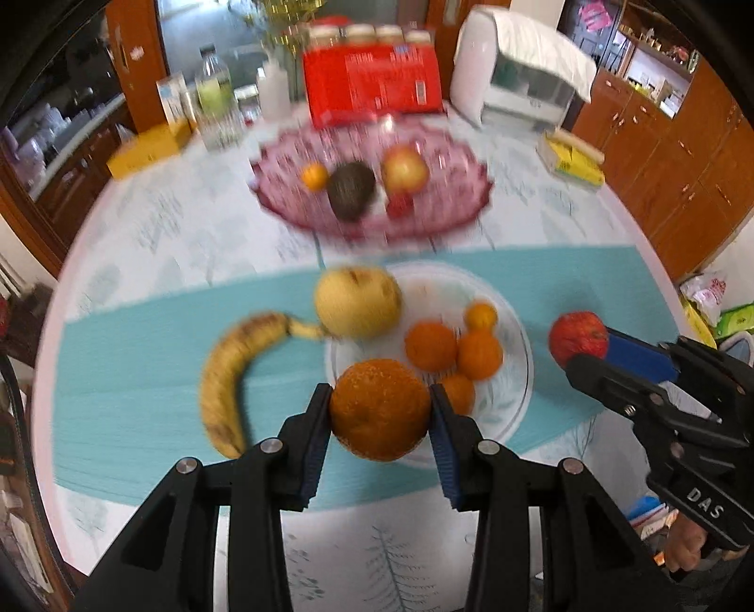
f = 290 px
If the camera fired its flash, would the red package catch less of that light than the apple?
Yes

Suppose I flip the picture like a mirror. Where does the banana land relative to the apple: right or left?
Right

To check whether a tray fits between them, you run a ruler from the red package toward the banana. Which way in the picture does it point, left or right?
Left

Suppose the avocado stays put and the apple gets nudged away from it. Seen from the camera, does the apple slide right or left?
Right

